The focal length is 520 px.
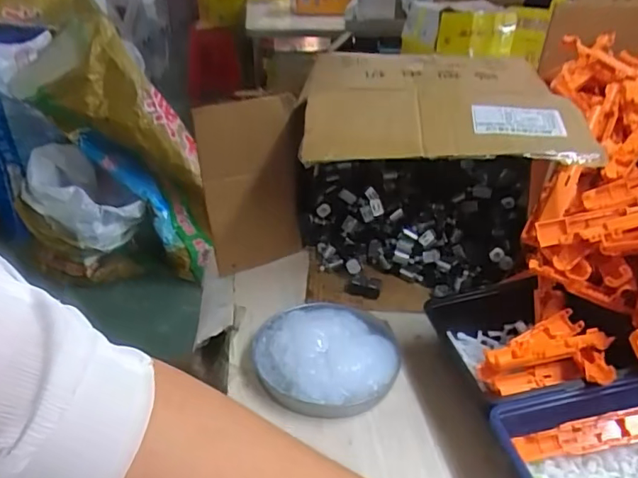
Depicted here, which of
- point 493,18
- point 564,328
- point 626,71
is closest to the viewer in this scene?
point 564,328

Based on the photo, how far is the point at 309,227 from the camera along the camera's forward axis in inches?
27.47

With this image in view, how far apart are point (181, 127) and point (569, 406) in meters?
1.511

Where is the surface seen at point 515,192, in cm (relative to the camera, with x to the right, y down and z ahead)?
(25.5, -6.1, 68.1)

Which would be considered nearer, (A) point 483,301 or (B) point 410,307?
(A) point 483,301

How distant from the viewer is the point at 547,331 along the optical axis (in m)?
0.480

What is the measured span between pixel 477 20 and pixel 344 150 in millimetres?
1312

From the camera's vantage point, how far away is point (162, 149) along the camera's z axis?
1.697m

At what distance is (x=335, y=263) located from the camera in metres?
0.665

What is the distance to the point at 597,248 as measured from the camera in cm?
47.3

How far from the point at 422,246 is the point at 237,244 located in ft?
0.880

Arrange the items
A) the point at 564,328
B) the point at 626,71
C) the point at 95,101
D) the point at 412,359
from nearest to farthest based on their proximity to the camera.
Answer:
1. the point at 564,328
2. the point at 412,359
3. the point at 626,71
4. the point at 95,101

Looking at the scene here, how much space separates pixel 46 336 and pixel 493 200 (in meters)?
0.626

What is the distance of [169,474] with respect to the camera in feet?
0.558

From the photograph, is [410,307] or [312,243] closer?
[410,307]

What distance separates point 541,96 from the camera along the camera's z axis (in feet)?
1.854

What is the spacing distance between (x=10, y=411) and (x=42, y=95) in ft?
5.456

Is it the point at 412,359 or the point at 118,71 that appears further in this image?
the point at 118,71

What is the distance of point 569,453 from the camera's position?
40.0 centimetres

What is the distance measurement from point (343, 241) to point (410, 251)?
0.090 metres

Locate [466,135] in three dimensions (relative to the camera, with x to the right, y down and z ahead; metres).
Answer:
(0.146, -0.102, 0.517)

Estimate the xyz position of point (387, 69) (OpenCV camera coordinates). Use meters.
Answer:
(0.083, -0.207, 0.641)

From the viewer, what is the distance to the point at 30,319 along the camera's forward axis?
0.551 ft
